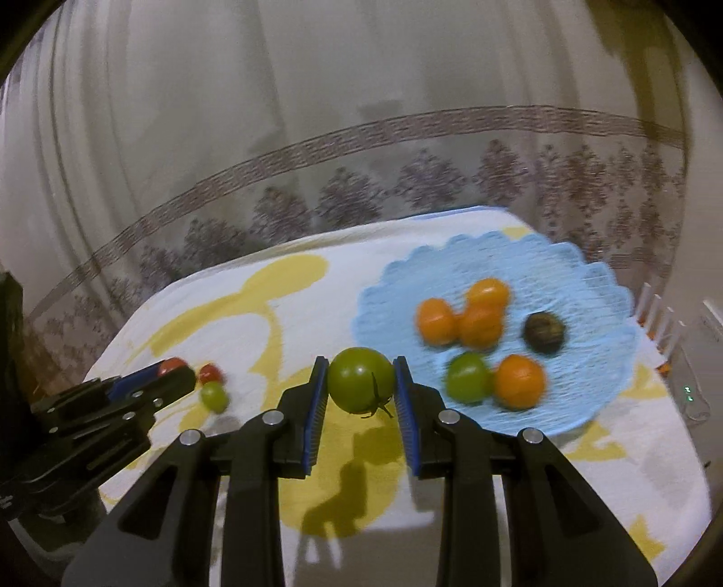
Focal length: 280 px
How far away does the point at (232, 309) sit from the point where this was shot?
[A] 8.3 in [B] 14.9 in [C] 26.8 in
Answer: B
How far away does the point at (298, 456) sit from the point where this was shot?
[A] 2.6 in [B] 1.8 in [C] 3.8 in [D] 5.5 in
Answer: A
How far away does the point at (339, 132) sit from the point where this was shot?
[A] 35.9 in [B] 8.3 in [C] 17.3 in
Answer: C
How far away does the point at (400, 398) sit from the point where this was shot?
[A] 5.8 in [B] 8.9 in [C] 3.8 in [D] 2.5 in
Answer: C
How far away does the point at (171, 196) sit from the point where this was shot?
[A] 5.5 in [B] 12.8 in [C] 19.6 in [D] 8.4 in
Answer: C
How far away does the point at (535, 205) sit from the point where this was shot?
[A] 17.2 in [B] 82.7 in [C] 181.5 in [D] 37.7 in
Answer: A
